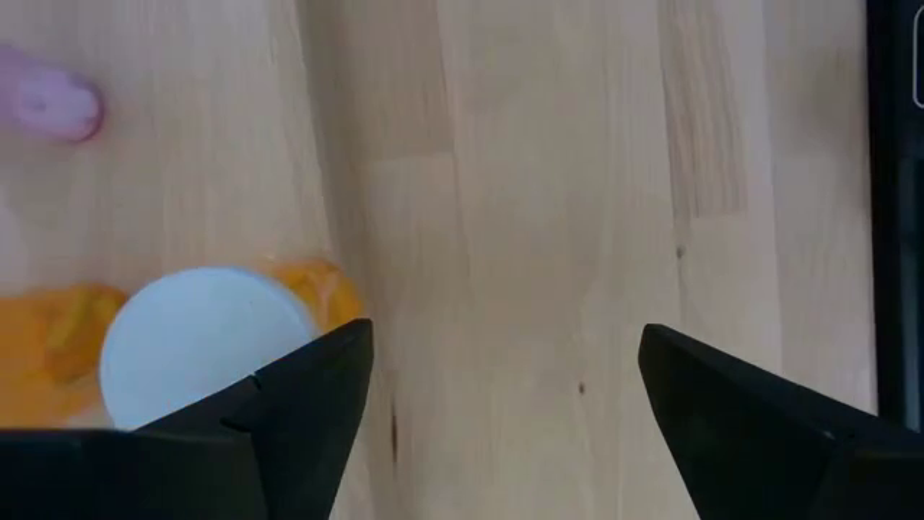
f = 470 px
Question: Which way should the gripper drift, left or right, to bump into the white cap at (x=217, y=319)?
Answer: left

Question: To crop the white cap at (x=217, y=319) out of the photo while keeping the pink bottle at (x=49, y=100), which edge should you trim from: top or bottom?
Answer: bottom

